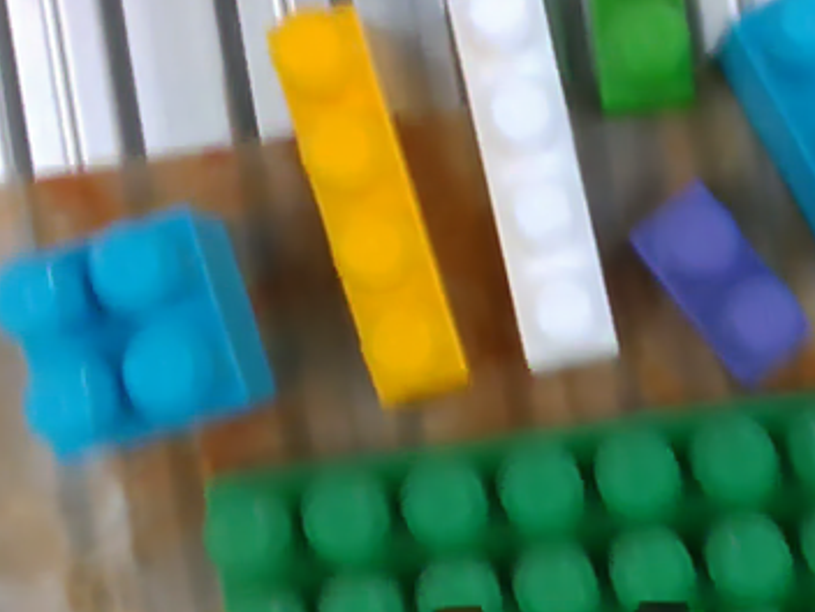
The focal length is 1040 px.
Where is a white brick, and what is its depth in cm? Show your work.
Location: (496, 8)
Edge pixels: (490, 179), (576, 160)
Size in the image = sqrt((576 - 490)^2 + (179 - 160)^2) = 88 px
Physical size ≈ 2.9 cm
Depth = focal length * physical size / size in the image = 1040 * 2.9 / 88 = 34.3 cm
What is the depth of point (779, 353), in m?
0.34
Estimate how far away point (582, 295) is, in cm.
33.8
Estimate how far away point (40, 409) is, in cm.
31.5
